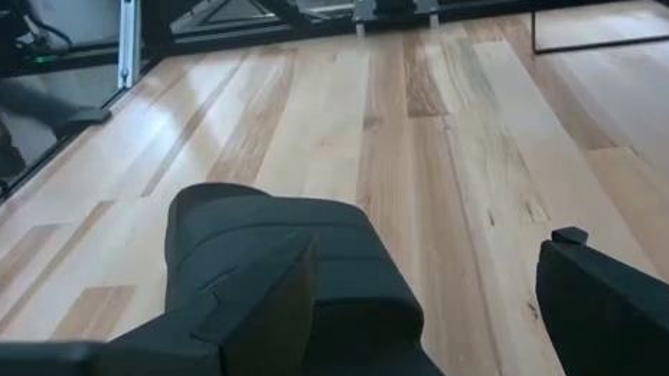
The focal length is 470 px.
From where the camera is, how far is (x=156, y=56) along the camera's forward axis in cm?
73.1

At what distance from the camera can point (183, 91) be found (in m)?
0.60

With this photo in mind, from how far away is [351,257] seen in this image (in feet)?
0.63

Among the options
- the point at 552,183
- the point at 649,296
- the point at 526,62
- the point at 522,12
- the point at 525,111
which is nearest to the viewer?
the point at 649,296

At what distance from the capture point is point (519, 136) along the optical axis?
386 mm

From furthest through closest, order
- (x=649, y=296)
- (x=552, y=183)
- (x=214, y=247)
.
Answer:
(x=552, y=183), (x=214, y=247), (x=649, y=296)

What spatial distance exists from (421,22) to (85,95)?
0.47 m

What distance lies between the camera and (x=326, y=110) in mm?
492

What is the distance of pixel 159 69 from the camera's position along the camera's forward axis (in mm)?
694

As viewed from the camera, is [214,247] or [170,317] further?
[214,247]

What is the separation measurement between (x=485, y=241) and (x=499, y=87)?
0.23 metres

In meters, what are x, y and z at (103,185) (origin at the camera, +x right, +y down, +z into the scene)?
(-0.207, -0.003, 0.442)

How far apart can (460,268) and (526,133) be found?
17.0 cm

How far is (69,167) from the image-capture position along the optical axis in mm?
480

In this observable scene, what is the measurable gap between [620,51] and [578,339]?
527 mm

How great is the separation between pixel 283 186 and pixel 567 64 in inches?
13.42

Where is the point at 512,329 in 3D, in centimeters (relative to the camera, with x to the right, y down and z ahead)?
(9.3, 7.4, 23.9)

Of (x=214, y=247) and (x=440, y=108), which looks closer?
(x=214, y=247)

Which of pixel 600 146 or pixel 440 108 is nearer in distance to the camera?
pixel 600 146

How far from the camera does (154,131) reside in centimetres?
51.9

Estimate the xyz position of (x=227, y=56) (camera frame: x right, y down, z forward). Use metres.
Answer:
(-0.156, -0.193, 0.696)

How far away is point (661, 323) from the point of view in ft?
0.20

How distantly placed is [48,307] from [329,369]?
228mm
